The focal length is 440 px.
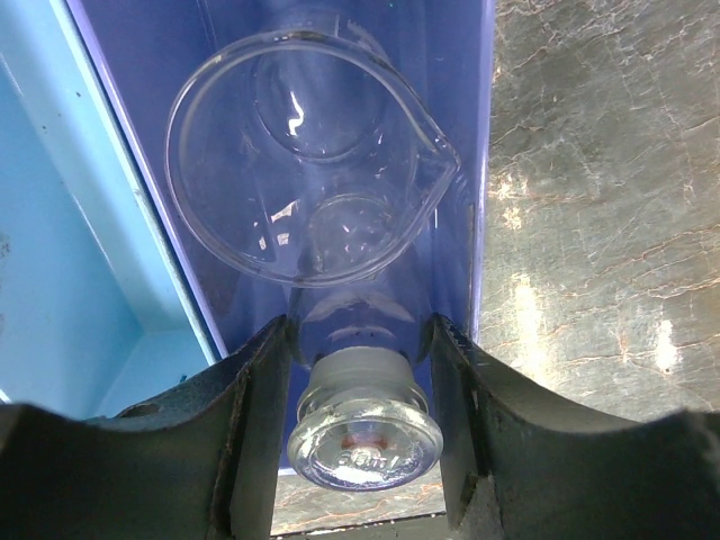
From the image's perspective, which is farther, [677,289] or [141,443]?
[677,289]

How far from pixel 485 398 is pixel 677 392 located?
23.2 centimetres

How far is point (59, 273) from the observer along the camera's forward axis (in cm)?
16.3

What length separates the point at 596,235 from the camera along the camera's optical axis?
188mm

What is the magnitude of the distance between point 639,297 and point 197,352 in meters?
0.208

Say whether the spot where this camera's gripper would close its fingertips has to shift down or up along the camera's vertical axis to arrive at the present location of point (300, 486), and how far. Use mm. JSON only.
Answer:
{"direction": "down", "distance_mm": 134}

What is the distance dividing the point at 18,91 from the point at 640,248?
0.813 feet

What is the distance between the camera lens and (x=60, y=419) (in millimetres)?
39

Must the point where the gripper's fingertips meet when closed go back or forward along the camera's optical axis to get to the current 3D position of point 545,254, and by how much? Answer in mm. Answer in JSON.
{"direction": "forward", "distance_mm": 44}

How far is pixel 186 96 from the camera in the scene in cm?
8.7

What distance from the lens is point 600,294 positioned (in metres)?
0.206

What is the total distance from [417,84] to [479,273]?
0.075 m

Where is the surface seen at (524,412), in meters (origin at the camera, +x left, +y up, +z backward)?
(-0.026, -0.023, -0.072)

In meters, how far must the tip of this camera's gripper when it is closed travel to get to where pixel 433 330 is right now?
0.026

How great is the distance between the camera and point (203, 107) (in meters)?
0.091

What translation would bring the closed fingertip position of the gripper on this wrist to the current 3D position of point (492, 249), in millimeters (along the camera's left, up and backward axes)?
(-56, 28, -43)

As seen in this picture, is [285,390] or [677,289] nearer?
[285,390]

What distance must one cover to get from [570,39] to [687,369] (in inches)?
7.55

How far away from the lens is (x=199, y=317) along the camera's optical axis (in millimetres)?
117

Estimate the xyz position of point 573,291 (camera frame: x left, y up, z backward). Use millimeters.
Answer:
(-97, -9, -206)

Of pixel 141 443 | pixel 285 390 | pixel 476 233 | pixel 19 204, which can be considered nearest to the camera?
pixel 141 443

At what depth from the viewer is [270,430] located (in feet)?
0.350

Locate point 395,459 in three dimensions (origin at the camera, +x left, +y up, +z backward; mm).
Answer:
(-7, -47, -110)

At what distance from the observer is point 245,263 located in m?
0.108

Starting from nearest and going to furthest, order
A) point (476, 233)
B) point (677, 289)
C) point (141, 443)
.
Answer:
point (141, 443) → point (476, 233) → point (677, 289)

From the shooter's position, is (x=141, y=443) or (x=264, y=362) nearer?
(x=141, y=443)

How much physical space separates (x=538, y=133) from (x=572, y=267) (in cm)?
6.7
